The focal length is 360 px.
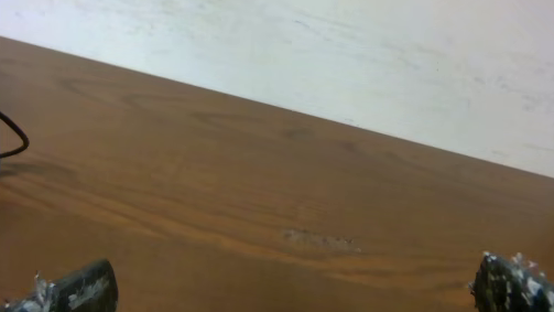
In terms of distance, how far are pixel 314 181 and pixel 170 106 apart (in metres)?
0.24

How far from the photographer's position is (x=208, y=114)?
1.722 ft

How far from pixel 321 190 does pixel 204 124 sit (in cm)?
18.9

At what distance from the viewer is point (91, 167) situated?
14.68 inches

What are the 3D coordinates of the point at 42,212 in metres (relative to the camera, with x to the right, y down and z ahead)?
(-0.200, 0.048, 0.309)

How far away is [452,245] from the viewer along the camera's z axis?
0.39 m

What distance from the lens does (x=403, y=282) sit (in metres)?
0.32

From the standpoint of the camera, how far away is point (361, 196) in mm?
428

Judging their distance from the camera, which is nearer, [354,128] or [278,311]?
[278,311]

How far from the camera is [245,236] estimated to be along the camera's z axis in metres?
0.33

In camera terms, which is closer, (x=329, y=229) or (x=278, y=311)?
(x=278, y=311)

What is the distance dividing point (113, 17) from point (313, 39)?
306mm

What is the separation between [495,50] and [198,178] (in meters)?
0.46

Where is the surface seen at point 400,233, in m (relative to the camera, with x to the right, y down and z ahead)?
(0.136, 0.085, 0.385)

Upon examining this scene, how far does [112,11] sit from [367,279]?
0.52 meters

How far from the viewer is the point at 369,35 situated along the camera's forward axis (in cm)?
52.9

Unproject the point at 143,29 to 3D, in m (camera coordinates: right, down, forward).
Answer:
(-0.204, -0.194, 0.561)

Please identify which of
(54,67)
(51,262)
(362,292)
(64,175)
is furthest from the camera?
(54,67)

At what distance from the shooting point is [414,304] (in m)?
0.30

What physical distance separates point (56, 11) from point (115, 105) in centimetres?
21.0

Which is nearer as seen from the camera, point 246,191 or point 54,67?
point 246,191

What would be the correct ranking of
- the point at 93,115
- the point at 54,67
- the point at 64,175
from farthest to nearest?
1. the point at 54,67
2. the point at 93,115
3. the point at 64,175

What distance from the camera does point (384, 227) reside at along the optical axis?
387 millimetres
